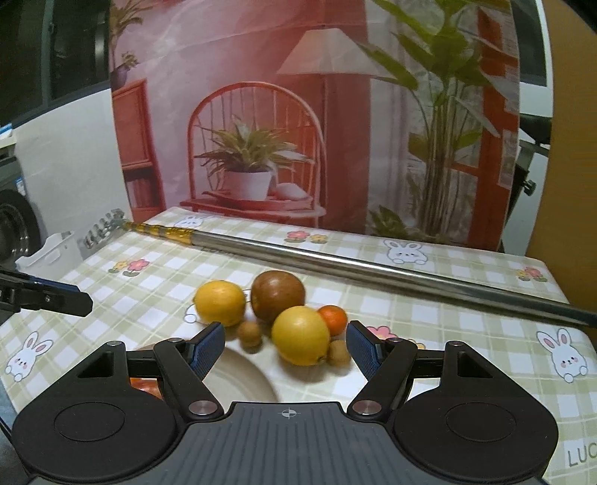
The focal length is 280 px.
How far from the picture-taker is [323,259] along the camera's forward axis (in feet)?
1.333

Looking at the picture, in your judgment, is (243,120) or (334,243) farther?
(243,120)

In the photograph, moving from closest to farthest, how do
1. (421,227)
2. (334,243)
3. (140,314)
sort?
(140,314), (334,243), (421,227)

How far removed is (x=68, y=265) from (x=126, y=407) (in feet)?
4.411

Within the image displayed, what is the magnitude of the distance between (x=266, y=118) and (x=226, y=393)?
2.123 ft

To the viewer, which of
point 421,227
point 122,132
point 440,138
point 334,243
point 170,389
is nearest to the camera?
point 170,389

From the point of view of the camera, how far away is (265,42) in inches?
21.44

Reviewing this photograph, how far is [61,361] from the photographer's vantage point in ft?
0.857

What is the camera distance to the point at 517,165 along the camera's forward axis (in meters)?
0.651

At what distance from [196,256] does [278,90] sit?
0.460m

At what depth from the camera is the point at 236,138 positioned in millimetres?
711

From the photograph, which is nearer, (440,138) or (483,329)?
(483,329)

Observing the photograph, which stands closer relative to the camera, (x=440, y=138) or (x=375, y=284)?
(x=375, y=284)

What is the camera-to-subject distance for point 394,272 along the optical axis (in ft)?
1.194

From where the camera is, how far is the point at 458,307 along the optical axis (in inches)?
12.79

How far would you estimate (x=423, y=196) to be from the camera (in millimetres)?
635

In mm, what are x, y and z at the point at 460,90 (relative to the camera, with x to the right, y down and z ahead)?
(402, -396, 466)

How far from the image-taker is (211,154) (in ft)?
2.485

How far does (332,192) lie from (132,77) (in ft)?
2.517

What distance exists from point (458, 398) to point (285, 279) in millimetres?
258

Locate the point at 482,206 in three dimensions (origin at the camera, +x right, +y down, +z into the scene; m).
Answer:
(0.498, -0.141, 0.577)

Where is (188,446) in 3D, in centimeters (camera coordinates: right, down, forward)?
(-2.0, 3.7, 4.5)

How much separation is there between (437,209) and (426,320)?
43.4cm
